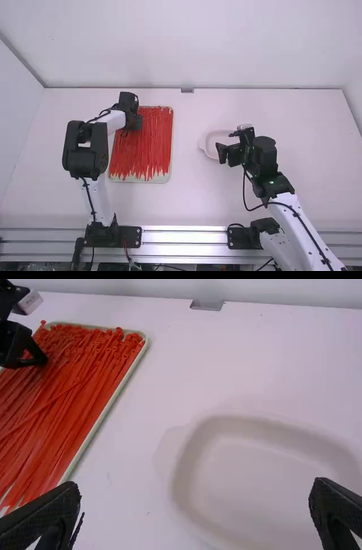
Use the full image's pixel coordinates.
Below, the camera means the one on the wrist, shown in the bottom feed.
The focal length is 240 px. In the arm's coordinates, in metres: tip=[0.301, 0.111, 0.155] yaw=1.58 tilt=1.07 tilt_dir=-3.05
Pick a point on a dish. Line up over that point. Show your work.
Dish: at (200, 433)
Spot straight below the gripper: (225, 539)
Gap right in the image ≈ -0.021 m
Gap up in the image ≈ 0.112 m
Image right, in the arm's axes = (cos(yaw), sin(yaw)) = (cos(1.58), sin(1.58)) = (-0.009, 1.000)
Image up, in the arm's axes = (-sin(yaw), cos(yaw)) = (-1.000, -0.009)
Move = gap right × image right + gap up × image up = -0.021 × (-0.009, 1.000) + 0.112 × (-1.000, -0.009) = (-0.112, -0.022) m
Target = tip + move = (0.301, 0.111) + (-0.112, -0.022) = (0.189, 0.089) m
Distance to move = √((-0.112)² + (-0.022)²) = 0.114 m
Lined up before moving (within 0.02 m)? 0.114 ≥ 0.02, so no
